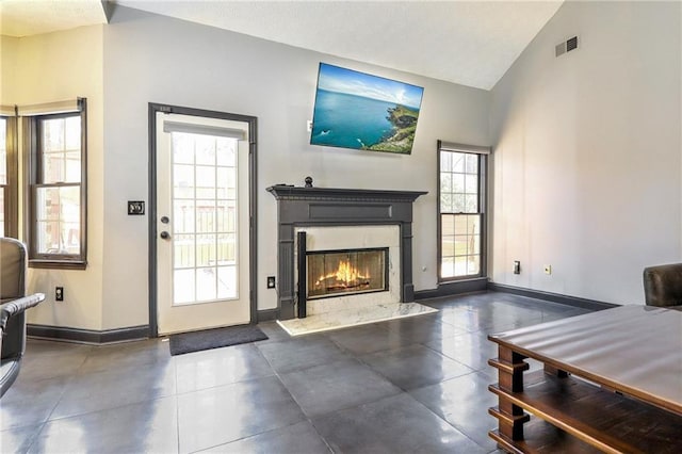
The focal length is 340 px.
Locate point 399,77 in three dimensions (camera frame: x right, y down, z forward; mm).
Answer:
(758, -1954, 4457)

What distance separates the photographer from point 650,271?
250cm

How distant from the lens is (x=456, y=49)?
4.37m

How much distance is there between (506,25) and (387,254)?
127 inches

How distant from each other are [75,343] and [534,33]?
20.6 ft

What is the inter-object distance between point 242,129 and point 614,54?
13.6 ft

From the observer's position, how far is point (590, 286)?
402 cm

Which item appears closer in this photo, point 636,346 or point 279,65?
point 636,346

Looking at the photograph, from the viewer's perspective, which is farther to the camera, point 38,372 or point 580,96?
point 580,96

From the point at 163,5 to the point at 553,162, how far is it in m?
4.68

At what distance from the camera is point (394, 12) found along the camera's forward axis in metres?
3.68

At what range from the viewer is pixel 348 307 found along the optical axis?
4.11 m

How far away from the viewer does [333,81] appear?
376 cm

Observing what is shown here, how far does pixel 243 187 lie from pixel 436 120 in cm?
283

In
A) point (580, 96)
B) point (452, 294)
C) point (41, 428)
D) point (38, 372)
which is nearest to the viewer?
point (41, 428)

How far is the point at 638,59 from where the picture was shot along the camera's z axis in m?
3.60

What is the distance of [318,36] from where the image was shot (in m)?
3.73

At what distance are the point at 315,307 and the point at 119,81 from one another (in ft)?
9.62

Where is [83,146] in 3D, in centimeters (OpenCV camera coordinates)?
(-230, -72, 306)

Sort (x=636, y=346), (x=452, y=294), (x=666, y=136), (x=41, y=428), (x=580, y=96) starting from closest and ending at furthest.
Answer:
(x=636, y=346)
(x=41, y=428)
(x=666, y=136)
(x=580, y=96)
(x=452, y=294)

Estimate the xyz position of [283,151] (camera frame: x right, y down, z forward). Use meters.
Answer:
(-0.63, -0.83, 3.78)

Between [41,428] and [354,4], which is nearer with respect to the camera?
[41,428]

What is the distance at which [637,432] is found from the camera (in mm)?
1299
